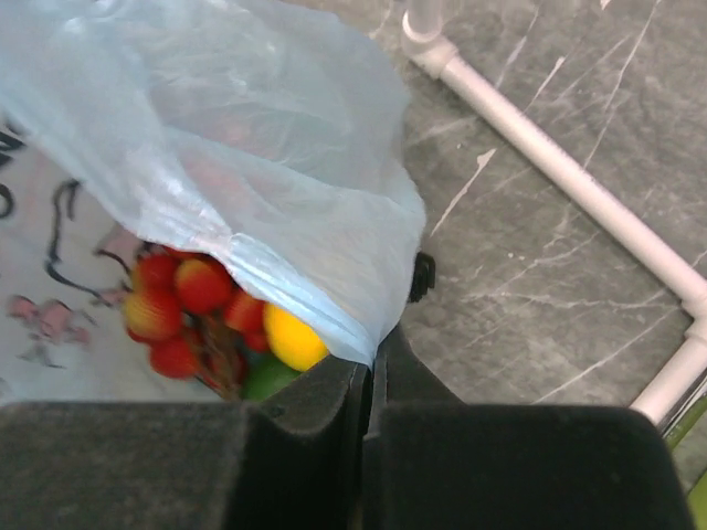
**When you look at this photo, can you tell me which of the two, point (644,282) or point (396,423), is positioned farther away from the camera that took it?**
Point (644,282).

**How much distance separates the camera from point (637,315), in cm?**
Approximately 41.2 centimetres.

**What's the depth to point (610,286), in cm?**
Approximately 41.6 centimetres.

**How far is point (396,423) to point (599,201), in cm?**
Approximately 42.6 centimetres.

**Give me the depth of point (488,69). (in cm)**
Approximately 43.6 centimetres.

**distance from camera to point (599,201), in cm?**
Approximately 39.7 centimetres.

